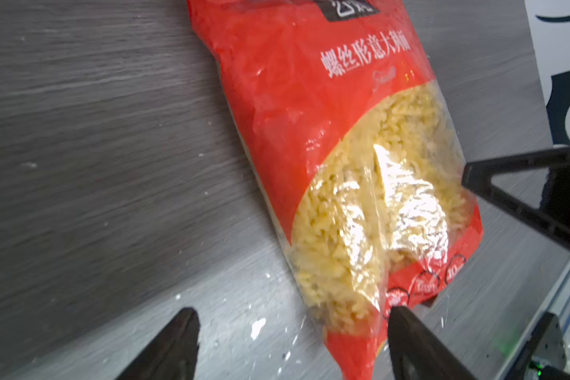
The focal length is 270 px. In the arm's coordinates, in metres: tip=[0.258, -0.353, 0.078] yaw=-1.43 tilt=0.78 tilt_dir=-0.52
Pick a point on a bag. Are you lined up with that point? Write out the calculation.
Bag: at (342, 118)
Where the gripper would land, going straight down: (228, 281)
Offset right in the image ≈ 0.041 m
Offset up in the image ≈ 0.079 m
Image right, in the arm's axes = (cos(yaw), sin(yaw)) = (cos(-1.43), sin(-1.43)) = (0.140, -0.990)
Image up, in the arm's axes = (-sin(yaw), cos(yaw)) = (0.990, 0.140)
Move = offset right × image right + offset up × image up = 0.041 × (0.140, -0.990) + 0.079 × (0.990, 0.140) = (0.084, -0.030) m
New position = tip + move = (0.258, -0.353) + (0.084, -0.030) = (0.342, -0.383) m
Distance to move = √(0.084² + (-0.030)²) = 0.089 m
Lined up (within 0.02 m)? 0.089 ≥ 0.02, so no
